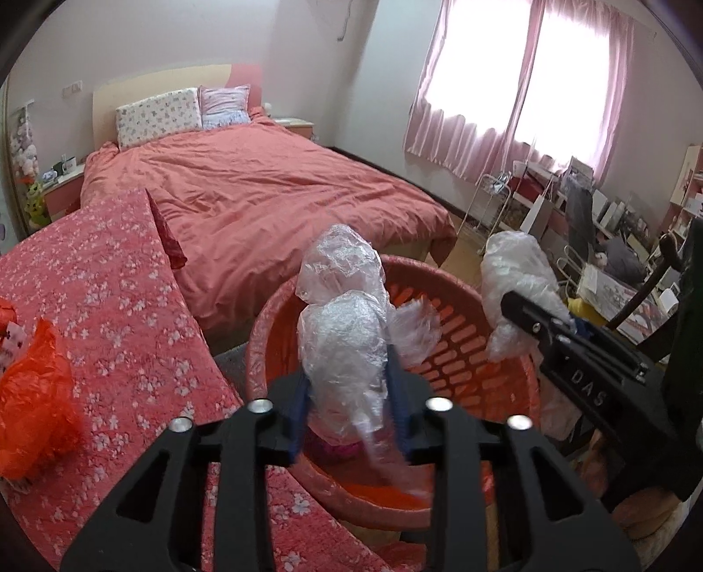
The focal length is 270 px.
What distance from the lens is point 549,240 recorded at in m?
1.354

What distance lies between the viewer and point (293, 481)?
0.403 feet

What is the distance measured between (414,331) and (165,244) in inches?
19.66

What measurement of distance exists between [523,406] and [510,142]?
213.0 cm

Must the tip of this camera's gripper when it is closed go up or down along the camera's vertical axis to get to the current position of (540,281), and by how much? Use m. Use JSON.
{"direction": "up", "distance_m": 0.039}

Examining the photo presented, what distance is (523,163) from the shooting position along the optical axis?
4.463 feet

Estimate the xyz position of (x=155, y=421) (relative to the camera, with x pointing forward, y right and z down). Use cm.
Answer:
(12.2, -12.3, 8.4)

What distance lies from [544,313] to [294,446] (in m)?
0.146

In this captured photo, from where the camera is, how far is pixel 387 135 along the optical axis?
2.456m

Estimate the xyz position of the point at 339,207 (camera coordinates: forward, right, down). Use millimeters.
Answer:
(884, -35, -266)

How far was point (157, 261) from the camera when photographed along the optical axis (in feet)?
0.747

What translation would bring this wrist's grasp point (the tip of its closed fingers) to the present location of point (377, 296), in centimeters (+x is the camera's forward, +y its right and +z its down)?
(0.2, 1.3, -3.0)

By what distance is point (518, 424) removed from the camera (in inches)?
2.40

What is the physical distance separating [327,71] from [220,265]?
277.1cm

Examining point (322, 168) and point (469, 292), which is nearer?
point (469, 292)

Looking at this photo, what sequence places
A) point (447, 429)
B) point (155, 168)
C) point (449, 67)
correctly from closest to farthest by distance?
point (447, 429)
point (155, 168)
point (449, 67)

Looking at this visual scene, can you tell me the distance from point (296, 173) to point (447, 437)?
1.210 m

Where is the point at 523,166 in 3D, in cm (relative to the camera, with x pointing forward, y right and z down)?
(136.9, 111.8, -78.4)

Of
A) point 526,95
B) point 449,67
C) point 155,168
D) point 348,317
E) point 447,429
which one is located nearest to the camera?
point 447,429

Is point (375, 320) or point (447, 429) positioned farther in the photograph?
point (375, 320)

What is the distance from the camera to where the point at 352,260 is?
0.140 meters

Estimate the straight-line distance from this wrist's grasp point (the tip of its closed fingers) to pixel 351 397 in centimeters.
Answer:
3.5

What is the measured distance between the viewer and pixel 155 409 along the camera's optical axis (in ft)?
0.422

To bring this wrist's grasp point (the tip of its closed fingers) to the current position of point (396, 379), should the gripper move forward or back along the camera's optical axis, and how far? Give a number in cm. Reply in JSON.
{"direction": "back", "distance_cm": 3.8}

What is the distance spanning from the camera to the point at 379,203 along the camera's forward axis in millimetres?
977

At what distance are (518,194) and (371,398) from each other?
188.3 centimetres

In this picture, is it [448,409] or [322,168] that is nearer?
[448,409]
